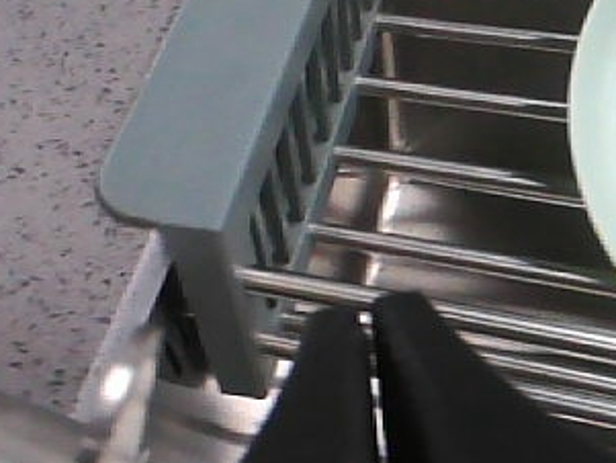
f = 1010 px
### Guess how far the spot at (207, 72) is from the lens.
255 mm

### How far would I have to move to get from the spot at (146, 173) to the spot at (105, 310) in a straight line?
38 mm

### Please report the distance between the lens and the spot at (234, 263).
246 mm

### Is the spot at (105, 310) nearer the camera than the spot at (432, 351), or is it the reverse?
the spot at (432, 351)

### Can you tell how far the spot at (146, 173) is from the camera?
242 mm

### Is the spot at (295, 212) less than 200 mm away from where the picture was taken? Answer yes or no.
no

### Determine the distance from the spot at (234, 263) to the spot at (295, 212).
46 mm

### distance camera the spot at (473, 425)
84 mm

